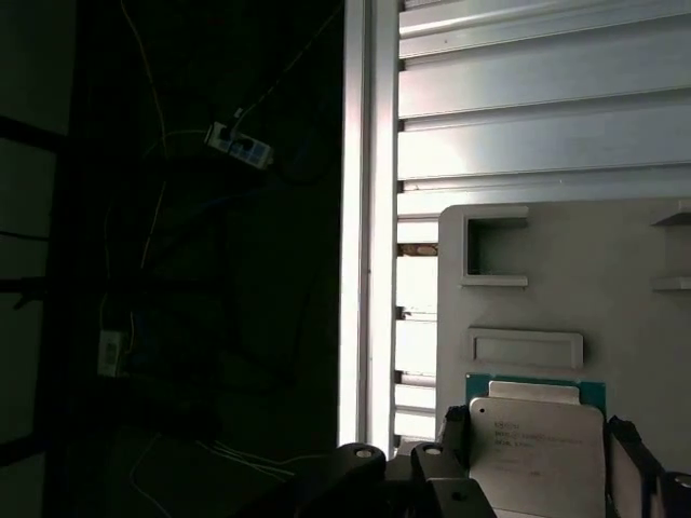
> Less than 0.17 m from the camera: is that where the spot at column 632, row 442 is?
Yep
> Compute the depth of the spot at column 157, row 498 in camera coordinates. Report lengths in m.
About 1.43 m
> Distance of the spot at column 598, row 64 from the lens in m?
About 0.22 m
